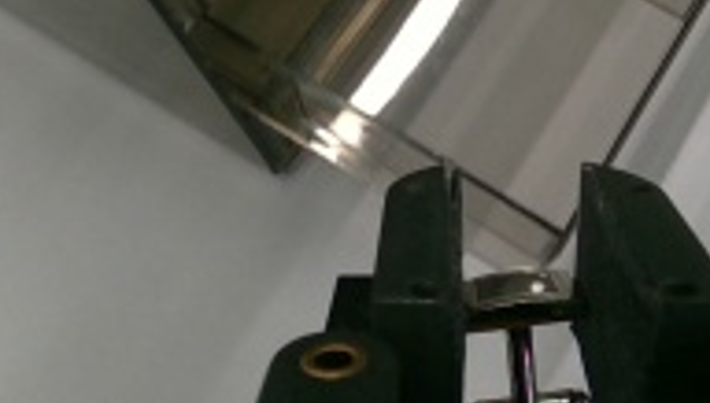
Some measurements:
camera depth of pixel 53,338 (cm)	22.3
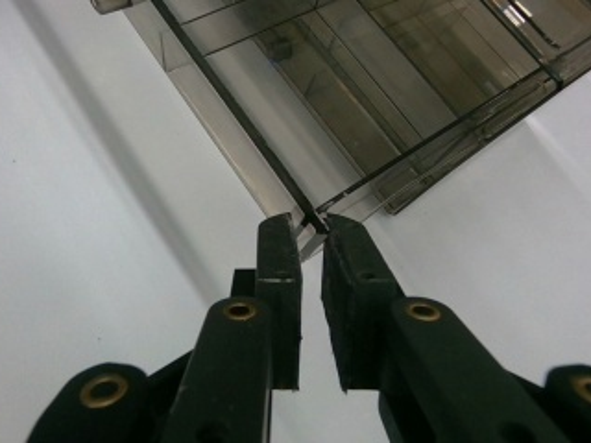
camera depth of pixel 394,216 (cm)	21.4
